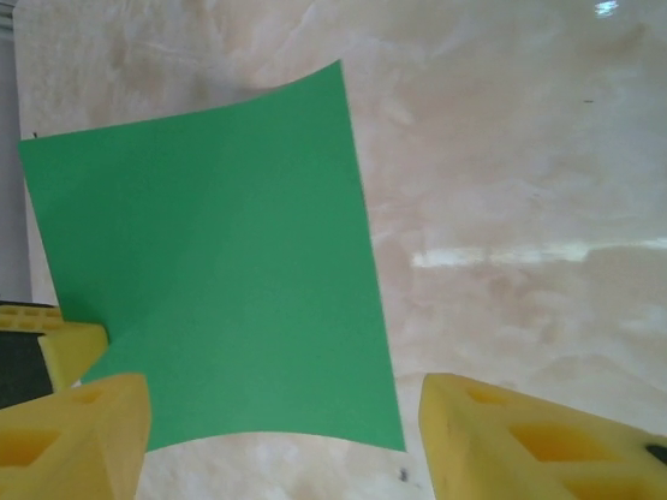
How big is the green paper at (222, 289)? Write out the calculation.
Real size ≈ 17.8 cm
Edge pixels: (181, 115), (256, 431)
Apparent size = √((256 − 181)² + (431 − 115)²) = 325 px
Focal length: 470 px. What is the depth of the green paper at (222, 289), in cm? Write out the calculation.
Distance from the camera = focal length × real size ÷ apparent size = 470 × 17.8 ÷ 325 = 25.7 cm
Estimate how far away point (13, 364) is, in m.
0.214
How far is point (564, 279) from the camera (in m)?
0.165
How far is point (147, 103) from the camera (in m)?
0.387
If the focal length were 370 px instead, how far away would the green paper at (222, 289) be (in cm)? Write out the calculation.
Distance from the camera = focal length × real size ÷ apparent size = 370 × 17.8 ÷ 325 = 20.3 cm
